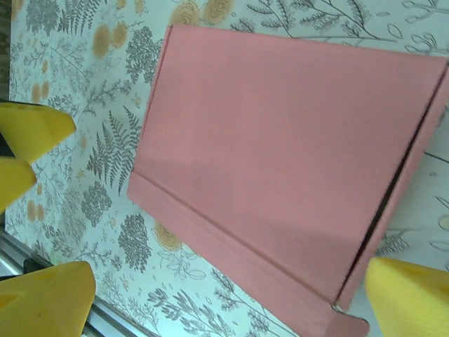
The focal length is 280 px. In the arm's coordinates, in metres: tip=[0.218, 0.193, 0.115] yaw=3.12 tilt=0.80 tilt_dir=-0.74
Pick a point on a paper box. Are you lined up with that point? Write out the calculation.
Paper box: at (281, 147)
Where the gripper would land if lowered vertically: (309, 237)
Error right in the picture: about -0.015 m
Error up in the picture: about 0.052 m
Picture right, in the arm's axes = (cos(yaw), sin(yaw)) = (cos(3.12), sin(3.12)) = (-1.000, 0.022)
Picture up, in the arm's axes = (-sin(yaw), cos(yaw)) = (-0.022, -1.000)
Move = error right * picture right + error up * picture up = -0.015 * (-1.000, 0.022) + 0.052 * (-0.022, -1.000) = (0.014, -0.052) m
Target = tip + move = (0.218, 0.193) + (0.014, -0.052) = (0.232, 0.141) m
Length of the move = sqrt(0.014^2 + (-0.052)^2) = 0.054 m
Lined up (within 0.02 m)? 0.054 >= 0.02, so no
